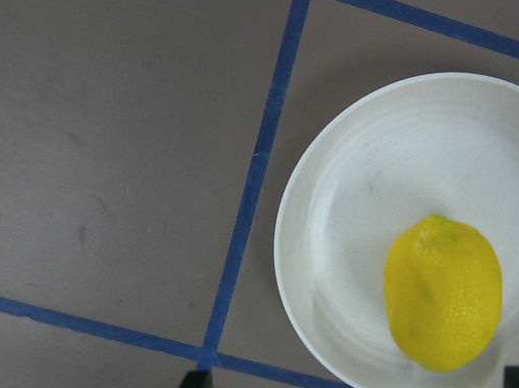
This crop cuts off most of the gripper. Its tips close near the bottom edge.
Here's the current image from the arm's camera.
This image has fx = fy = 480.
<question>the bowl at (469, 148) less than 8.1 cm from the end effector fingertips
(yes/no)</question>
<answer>no</answer>
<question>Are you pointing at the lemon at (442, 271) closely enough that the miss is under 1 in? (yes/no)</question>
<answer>no</answer>
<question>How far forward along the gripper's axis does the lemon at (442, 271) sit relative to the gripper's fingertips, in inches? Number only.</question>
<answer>3.3</answer>
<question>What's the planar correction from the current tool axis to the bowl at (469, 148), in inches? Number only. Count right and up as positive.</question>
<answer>3.1, 3.1</answer>
